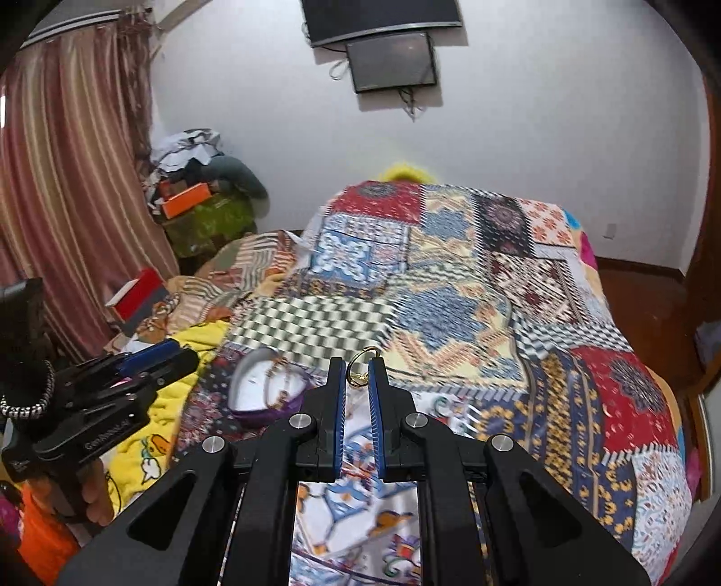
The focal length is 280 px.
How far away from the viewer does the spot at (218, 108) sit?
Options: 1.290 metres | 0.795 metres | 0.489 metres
1.290 metres
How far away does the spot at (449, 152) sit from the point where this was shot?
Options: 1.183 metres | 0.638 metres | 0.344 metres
1.183 metres
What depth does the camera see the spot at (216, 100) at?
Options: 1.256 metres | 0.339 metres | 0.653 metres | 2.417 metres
1.256 metres
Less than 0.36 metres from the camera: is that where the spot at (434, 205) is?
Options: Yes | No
No
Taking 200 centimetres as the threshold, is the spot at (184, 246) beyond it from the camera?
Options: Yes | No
No
